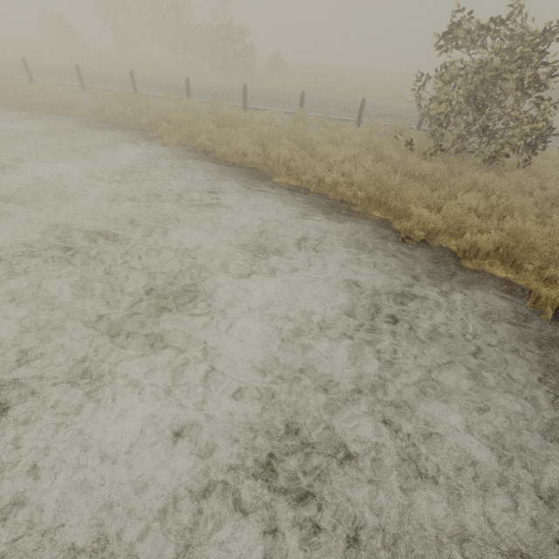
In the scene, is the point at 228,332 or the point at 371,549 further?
the point at 228,332

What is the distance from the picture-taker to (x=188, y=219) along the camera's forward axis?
559 centimetres

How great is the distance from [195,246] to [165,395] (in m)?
2.73

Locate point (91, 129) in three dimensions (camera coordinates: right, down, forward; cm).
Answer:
(-636, -506, 944)

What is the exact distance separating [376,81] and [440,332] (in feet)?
114

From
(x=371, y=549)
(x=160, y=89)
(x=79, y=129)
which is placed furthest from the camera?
(x=160, y=89)

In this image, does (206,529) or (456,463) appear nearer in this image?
(206,529)

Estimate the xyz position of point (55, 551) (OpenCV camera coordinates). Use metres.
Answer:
(-1.60, 1.95, 2.00)

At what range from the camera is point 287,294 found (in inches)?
165

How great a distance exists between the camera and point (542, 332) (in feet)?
12.8

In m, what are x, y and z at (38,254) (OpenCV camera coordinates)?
(-3.85, -0.40, 4.47)

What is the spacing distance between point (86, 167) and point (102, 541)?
7.92m

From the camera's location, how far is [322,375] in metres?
3.23

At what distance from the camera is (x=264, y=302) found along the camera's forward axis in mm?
4027

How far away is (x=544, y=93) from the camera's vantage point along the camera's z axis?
2081 cm

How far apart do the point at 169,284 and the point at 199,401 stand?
6.34 ft

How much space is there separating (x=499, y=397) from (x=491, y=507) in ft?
3.86

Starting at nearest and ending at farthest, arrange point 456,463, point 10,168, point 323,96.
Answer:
point 456,463 < point 10,168 < point 323,96

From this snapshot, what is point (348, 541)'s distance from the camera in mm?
2160

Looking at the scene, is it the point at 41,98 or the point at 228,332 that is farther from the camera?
the point at 41,98

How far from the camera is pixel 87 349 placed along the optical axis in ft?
10.6

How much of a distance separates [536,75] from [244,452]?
30.2 feet

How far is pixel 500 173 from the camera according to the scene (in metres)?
8.32
